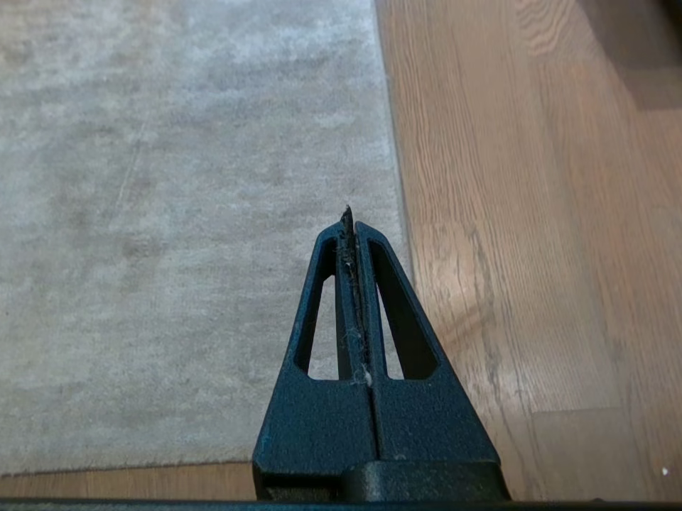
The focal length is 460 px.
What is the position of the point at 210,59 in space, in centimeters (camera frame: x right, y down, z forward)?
(-24.7, -37.1, 86.1)

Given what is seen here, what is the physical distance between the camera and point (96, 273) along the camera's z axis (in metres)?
0.717

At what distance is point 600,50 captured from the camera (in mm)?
877

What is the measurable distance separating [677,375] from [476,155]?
1.436ft

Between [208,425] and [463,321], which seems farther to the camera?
[463,321]

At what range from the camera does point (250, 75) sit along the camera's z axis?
0.848 metres

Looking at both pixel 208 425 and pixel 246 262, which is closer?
pixel 208 425

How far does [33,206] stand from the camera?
75.5 centimetres

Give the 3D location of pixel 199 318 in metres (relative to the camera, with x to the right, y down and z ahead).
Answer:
(-0.218, 0.097, 0.693)

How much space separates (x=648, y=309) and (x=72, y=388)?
0.868m

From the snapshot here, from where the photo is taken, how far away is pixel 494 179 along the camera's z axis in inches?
30.89

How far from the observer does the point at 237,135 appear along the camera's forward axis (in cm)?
80.5

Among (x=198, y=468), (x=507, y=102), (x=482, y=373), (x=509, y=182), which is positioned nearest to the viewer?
(x=198, y=468)

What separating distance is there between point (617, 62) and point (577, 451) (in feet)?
2.236

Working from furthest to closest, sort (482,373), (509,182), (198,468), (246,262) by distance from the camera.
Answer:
(509,182) → (246,262) → (482,373) → (198,468)

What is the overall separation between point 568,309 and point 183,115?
716 mm

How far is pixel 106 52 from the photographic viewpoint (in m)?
0.866

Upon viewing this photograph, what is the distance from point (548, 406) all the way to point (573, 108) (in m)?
0.511

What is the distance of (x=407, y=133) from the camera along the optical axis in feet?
2.672

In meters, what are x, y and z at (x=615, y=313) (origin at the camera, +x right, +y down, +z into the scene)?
(0.407, 0.087, 0.708)

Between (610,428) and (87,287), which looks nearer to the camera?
(610,428)

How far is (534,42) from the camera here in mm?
883

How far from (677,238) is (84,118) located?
3.342 feet
